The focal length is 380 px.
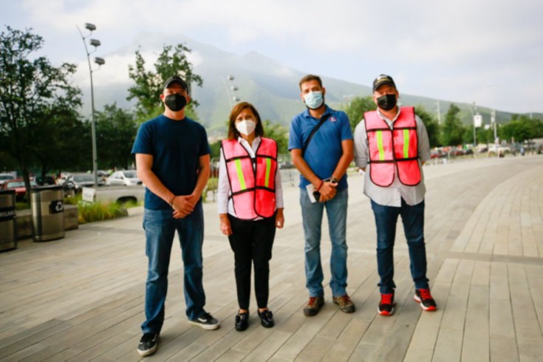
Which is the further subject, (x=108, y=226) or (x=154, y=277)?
(x=108, y=226)

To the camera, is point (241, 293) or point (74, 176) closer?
point (241, 293)

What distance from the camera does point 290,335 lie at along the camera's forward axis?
127 inches

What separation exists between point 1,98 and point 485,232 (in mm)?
17399

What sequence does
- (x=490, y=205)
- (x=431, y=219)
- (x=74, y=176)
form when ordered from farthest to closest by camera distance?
(x=74, y=176) → (x=490, y=205) → (x=431, y=219)

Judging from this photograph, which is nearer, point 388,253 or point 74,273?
point 388,253

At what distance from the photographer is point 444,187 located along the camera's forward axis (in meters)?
15.8

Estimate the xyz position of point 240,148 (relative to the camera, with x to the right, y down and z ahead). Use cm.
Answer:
(-28, -29, 339)

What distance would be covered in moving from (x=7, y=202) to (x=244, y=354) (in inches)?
249

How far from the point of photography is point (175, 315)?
378 centimetres

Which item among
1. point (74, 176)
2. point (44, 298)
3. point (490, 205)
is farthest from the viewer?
point (74, 176)

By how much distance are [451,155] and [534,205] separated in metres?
64.0

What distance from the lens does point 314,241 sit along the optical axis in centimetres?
372

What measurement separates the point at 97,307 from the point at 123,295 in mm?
388

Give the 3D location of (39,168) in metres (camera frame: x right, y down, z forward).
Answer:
(-20.23, -1.06, 33.31)

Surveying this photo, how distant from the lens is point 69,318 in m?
3.82

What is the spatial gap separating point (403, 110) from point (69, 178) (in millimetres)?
28943

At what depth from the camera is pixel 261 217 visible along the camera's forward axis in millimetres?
3293

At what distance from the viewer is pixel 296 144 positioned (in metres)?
3.67

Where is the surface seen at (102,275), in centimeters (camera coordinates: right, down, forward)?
(-233, 131, 527)

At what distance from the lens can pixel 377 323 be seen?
11.1ft

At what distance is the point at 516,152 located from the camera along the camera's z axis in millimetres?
66625

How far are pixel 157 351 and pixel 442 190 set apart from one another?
13941mm
